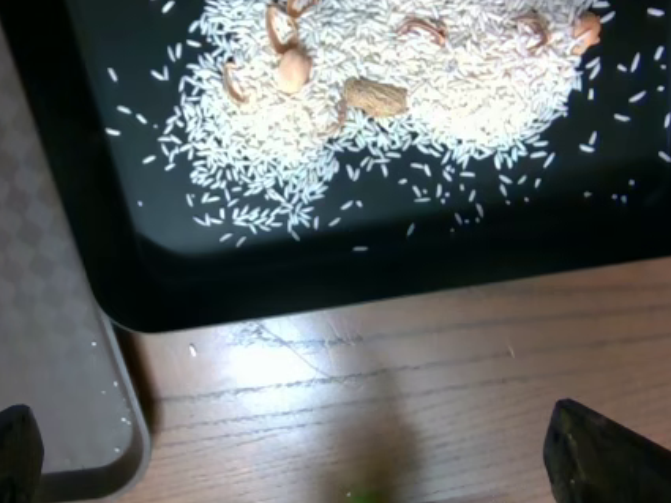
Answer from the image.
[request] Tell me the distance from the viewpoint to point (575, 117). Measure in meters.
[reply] 0.235 m
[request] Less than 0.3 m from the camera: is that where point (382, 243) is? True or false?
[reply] true
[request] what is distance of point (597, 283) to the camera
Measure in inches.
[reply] 10.4 in
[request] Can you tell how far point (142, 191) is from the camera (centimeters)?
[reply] 24.1 cm
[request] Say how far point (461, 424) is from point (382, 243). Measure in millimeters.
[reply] 116 mm
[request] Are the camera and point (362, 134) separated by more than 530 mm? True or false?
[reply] false
